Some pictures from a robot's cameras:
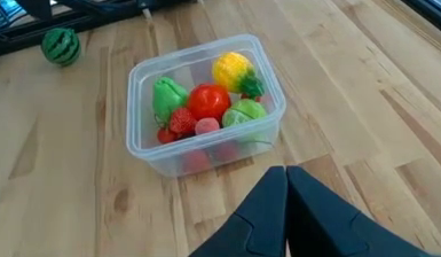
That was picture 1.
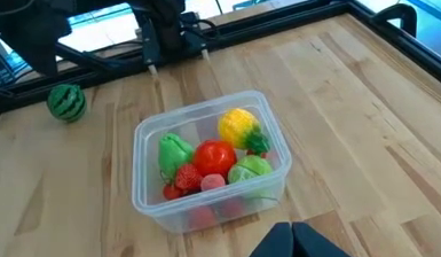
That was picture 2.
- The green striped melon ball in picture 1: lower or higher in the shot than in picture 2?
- higher
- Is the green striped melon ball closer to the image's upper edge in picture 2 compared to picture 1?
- no
